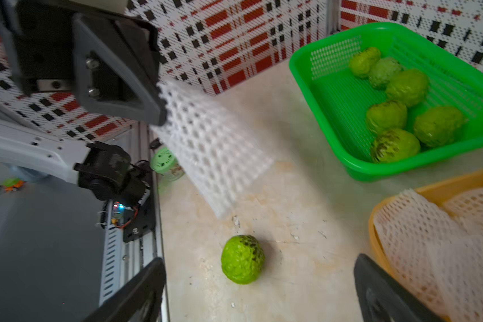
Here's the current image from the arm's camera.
**Question:** What's the horizontal offset of the small yellow plastic tray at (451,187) from the tool tip in this view?
**Answer:** It comes to 278 mm to the right.

**Question:** Tool tip moves 76 mm along its heading. Still short of the small yellow plastic tray afterwards? Yes or no?
**Answer:** Yes

